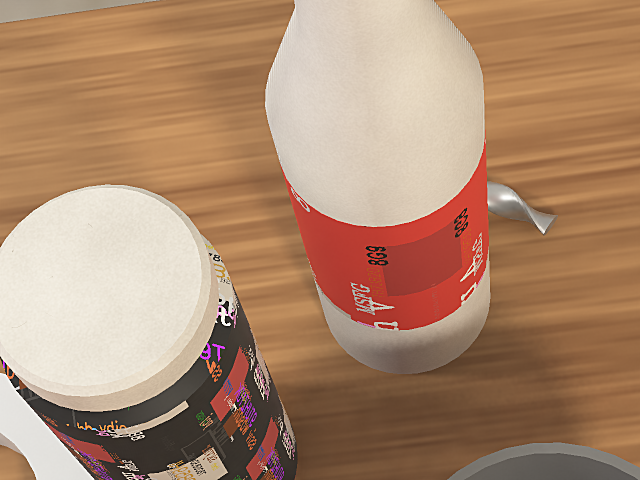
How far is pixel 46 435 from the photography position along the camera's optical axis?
1.586ft

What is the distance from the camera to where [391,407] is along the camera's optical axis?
499mm

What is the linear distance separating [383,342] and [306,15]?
0.16 m

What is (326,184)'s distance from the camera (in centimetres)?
38.5

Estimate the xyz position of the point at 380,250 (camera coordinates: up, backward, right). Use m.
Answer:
(-0.003, -0.415, 0.017)

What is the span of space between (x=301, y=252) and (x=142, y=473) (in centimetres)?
15.0

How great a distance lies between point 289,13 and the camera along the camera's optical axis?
0.58 meters

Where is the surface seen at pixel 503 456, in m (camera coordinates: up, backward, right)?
(-0.059, -0.393, 0.050)

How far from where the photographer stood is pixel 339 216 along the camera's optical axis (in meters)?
0.40

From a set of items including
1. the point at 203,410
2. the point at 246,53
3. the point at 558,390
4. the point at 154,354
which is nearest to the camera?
the point at 154,354

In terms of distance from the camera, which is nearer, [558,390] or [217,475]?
[217,475]

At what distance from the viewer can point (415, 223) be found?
402 mm

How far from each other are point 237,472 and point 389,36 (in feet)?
0.49

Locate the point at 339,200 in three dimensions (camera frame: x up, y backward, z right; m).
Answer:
(0.011, -0.391, 0.005)

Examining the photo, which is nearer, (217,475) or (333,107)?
(333,107)

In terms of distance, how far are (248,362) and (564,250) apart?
0.537 ft

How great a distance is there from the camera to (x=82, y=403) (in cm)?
35.5

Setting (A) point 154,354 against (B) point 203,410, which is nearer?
(A) point 154,354

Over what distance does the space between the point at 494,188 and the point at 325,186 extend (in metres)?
0.15

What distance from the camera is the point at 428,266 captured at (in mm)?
429

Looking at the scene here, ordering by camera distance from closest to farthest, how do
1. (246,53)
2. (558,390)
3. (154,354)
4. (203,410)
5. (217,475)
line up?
(154,354)
(203,410)
(217,475)
(558,390)
(246,53)

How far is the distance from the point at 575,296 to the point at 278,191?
117 millimetres

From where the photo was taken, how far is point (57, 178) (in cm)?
55.6
